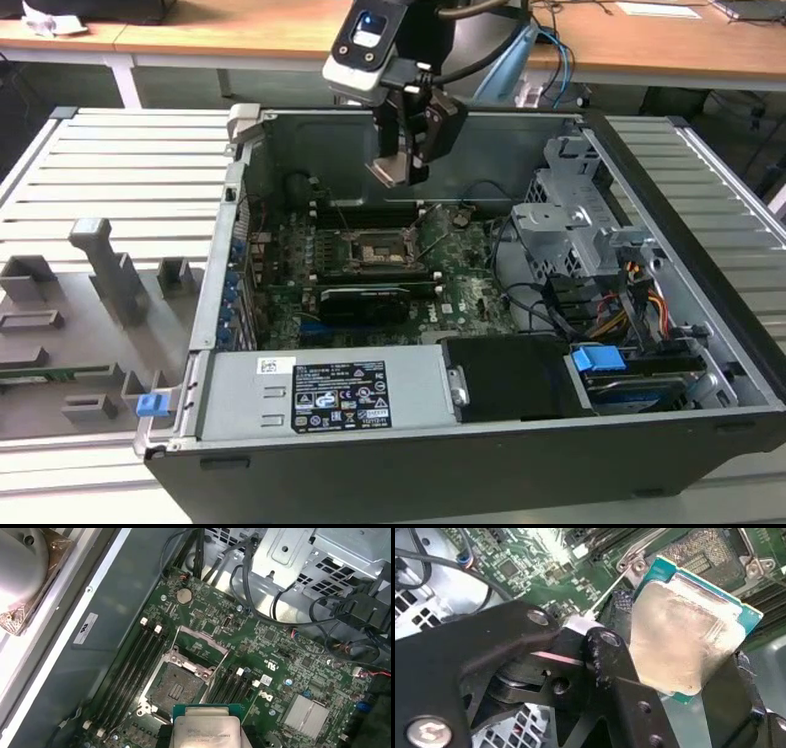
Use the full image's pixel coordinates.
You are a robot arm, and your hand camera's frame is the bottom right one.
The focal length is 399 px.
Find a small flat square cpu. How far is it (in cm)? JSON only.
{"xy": [687, 629], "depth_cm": 14.3}
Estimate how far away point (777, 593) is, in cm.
30.7
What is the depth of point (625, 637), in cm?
13.1
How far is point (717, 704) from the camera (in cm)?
14.5
